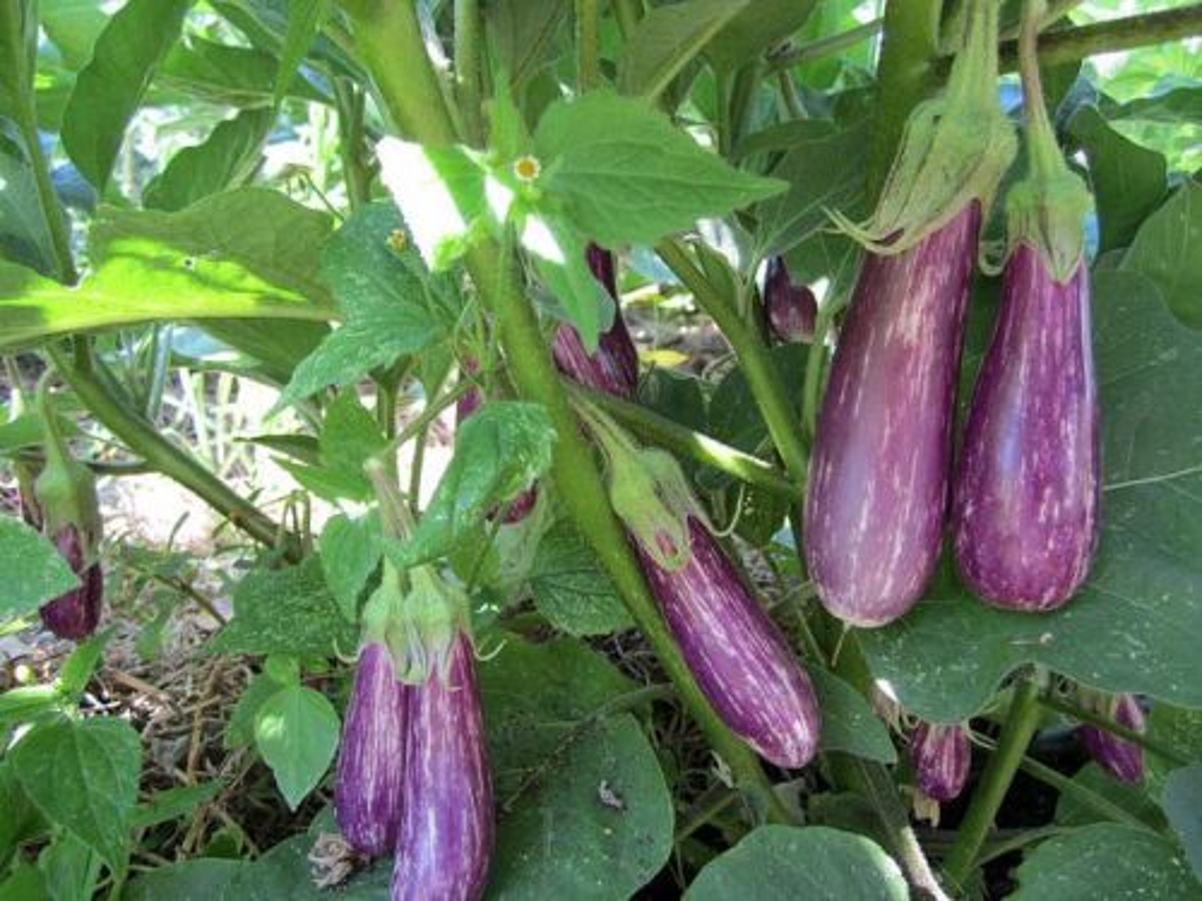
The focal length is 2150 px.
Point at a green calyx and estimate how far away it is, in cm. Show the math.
Pixel: (66, 481)
Edge pixels: (42, 380), (90, 558)
Size in the image = √((90 - 42)² + (558 - 380)²) = 184 px
Actual size ≈ 6.2 cm
Depth = focal length · actual size / size in the image = 2150 · 6.2 / 184 = 72.4 cm
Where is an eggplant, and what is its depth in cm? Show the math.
Pixel: (890, 428)
Edge pixels: (852, 621), (972, 203)
Size in the image = √((972 - 852)² + (621 - 203)²) = 435 px
Actual size ≈ 11.2 cm
Depth = focal length · actual size / size in the image = 2150 · 11.2 / 435 = 55.4 cm
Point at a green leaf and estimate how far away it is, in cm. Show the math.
Pixel: (635, 171)
Edge pixels: (534, 140), (780, 191)
Size in the image = √((780 - 534)² + (191 - 140)²) = 251 px
Actual size ≈ 5.4 cm
Depth = focal length · actual size / size in the image = 2150 · 5.4 / 251 = 46.3 cm
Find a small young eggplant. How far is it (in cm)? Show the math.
Pixel: (707, 604)
Edge pixels: (587, 407), (804, 762)
Size in the image = √((804 - 587)² + (762 - 407)²) = 416 px
Actual size ≈ 11.5 cm
Depth = focal length · actual size / size in the image = 2150 · 11.5 / 416 = 59.4 cm
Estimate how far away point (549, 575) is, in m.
0.665
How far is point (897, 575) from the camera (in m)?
0.558
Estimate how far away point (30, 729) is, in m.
0.650
